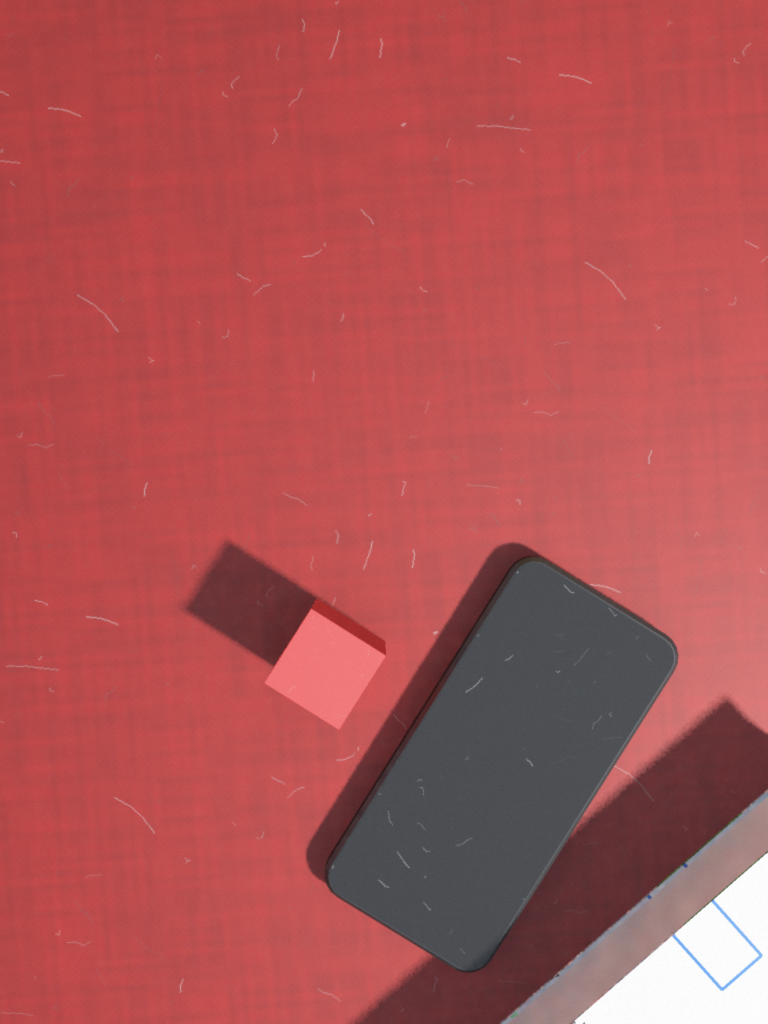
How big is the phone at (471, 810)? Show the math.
True size ≈ 14.1 cm
Opposite edges: (395, 932), (605, 597)
Apparent size = sqrt((605 - 395)^2 + (932 - 597)^2) = 395 px
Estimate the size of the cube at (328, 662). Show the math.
True size ≈ 3.4 cm
Opposite edges: (302, 705), (354, 622)
Apparent size = sqrt((354 - 302)^2 + (705 - 622)^2) = 98 px
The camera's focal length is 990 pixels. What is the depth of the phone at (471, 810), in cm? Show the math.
Depth = focal length * true size / apparent size = 990 * 14.1 / 395 = 35.3 cm
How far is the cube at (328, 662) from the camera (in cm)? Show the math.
Depth = focal length * true size / apparent size = 990 * 3.4 / 98 = 34.3 cm
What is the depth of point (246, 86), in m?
0.35
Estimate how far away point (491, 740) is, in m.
0.35
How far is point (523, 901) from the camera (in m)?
0.35
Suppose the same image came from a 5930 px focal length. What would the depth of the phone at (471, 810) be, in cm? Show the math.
Depth = focal length * true size / apparent size = 5930 * 14.1 / 395 = 211.7 cm
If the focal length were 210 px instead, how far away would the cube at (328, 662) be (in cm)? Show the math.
Depth = focal length * true size / apparent size = 210 * 3.4 / 98 = 7.3 cm
